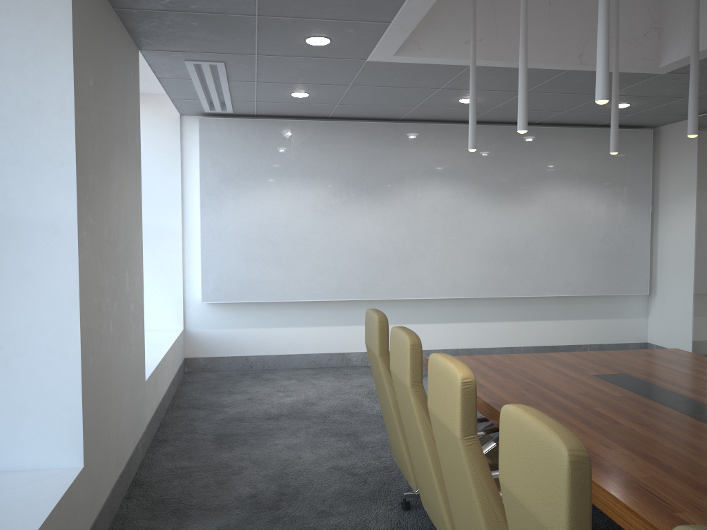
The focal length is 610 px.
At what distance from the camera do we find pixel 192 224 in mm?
8339

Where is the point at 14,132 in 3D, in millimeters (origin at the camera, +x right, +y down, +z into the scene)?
(-1839, -720, 3318)

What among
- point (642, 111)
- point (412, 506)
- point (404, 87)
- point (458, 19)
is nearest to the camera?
point (412, 506)

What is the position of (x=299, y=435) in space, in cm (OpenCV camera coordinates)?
(-51, 162, 580)

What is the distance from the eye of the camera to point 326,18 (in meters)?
4.52

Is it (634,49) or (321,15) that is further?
(634,49)

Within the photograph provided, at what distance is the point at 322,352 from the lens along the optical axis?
343 inches

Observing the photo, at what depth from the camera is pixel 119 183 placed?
4453mm

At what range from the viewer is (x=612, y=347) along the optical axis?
9438mm

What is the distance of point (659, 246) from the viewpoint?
9.25m

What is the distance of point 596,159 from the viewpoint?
901cm

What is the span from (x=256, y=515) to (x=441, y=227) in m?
5.39

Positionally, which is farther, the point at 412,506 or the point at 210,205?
the point at 210,205

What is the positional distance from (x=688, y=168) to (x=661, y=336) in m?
2.52

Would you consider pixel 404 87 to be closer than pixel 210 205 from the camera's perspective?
Yes

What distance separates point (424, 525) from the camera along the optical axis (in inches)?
159

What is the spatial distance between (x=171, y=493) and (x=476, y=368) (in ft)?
8.05

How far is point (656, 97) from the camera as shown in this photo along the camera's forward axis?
7.21 meters

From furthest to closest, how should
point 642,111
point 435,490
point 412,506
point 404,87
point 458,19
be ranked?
point 642,111, point 404,87, point 458,19, point 412,506, point 435,490

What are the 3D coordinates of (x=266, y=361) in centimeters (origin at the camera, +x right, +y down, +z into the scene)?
(-122, 136, 860)

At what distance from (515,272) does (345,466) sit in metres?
4.82

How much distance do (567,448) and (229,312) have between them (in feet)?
24.0

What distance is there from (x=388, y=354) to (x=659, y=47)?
4237mm
